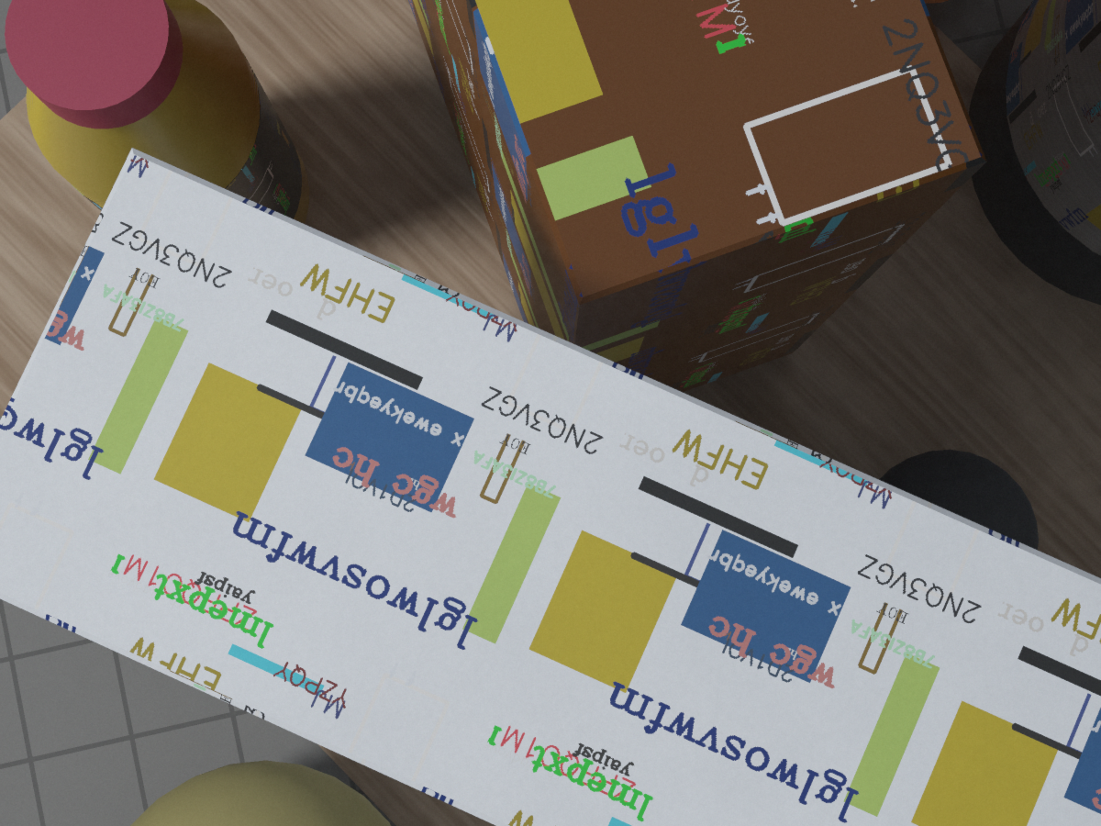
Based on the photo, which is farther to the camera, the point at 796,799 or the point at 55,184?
the point at 55,184

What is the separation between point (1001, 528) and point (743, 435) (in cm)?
20.1

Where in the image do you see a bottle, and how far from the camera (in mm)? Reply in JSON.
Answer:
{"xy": [150, 97], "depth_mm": 330}

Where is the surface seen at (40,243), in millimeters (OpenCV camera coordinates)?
(-131, -44, 458)

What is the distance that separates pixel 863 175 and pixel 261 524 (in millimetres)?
99

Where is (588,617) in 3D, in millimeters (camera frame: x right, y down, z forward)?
(5, 26, 224)

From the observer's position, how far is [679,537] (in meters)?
0.225

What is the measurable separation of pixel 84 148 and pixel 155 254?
0.426 feet

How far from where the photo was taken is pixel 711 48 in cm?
25.6

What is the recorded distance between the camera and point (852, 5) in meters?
0.257

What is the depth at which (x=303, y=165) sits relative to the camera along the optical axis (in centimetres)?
45.6

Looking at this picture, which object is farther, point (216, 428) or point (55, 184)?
point (55, 184)

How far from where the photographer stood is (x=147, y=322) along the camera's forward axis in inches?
8.97

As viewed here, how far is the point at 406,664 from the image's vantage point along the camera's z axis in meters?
0.223

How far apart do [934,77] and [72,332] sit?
4.95 inches

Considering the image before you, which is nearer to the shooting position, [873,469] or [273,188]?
[273,188]

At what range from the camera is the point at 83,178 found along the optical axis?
0.359 metres

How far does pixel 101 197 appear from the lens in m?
0.363
